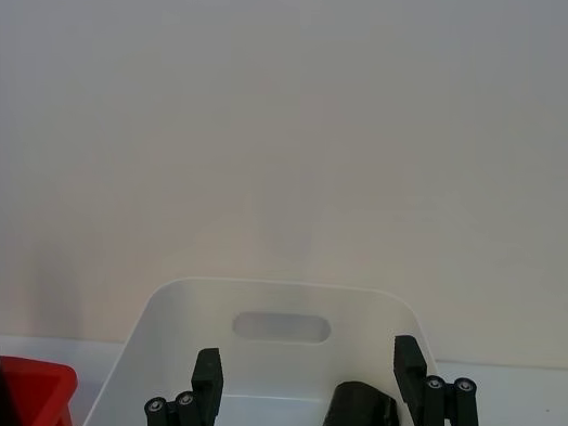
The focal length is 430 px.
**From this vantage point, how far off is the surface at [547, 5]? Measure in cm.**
26.9 centimeters

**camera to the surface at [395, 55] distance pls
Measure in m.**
0.287 meters

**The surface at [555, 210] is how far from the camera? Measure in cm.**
33.9 centimeters

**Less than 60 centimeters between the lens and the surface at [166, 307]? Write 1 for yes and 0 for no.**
1

